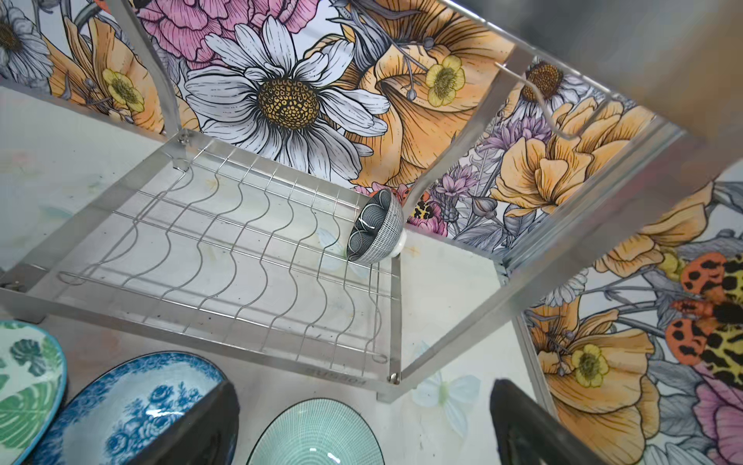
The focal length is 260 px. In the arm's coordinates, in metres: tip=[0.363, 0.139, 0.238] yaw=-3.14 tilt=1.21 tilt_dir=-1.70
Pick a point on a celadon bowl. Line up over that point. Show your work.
Celadon bowl: at (317, 435)
Going straight down, the gripper lands at: (290, 452)
Offset right in the image ~ 0.022 m
Offset up in the image ~ 0.013 m
Image right, in the arm's axes = (cos(yaw), sin(yaw)) = (cos(-3.14), sin(-3.14)) = (-1.000, -0.002)
Image up, in the arm's axes = (-sin(yaw), cos(yaw)) = (0.002, -1.000)
Move = offset right * image right + offset up * image up = 0.022 * (-1.000, -0.002) + 0.013 * (0.002, -1.000) = (-0.022, -0.013) m
Target = tip + move = (0.363, 0.139) + (-0.022, -0.013) = (0.341, 0.126) m
Distance to move = sqrt((-0.022)**2 + (-0.013)**2) = 0.026 m
Lined up to begin with (within 0.02 m)? 0.026 >= 0.02, so no
